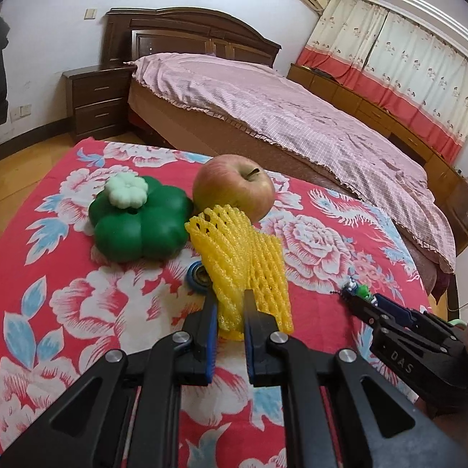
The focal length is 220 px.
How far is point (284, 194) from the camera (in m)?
0.29
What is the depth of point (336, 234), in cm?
26.6
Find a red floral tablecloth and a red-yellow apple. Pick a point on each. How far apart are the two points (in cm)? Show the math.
Red floral tablecloth: at (55, 306), depth ≈ 12.1 cm
Red-yellow apple: at (233, 187), depth ≈ 17.4 cm
Difference in the image plane ≈ 16.2 cm
Depth difference = 17.4 - 12.1 = 5.3 cm
Distance = sqrt(difference in the image plane^2 + depth difference^2) = sqrt(16.2^2 + 5.3^2) = 17.0 cm
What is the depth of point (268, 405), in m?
0.12
